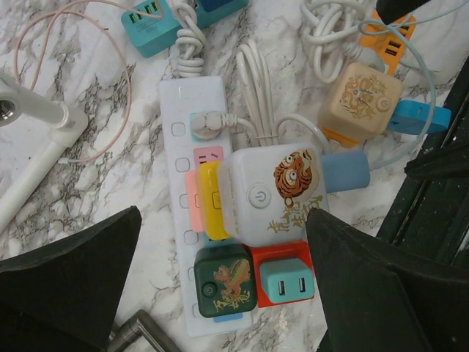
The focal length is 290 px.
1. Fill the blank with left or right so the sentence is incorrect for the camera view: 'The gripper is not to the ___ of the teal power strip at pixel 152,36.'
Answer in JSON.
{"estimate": "right"}
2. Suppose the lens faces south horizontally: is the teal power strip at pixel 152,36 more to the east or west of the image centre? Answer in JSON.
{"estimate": "east"}
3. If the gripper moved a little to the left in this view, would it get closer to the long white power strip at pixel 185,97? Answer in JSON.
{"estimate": "yes"}
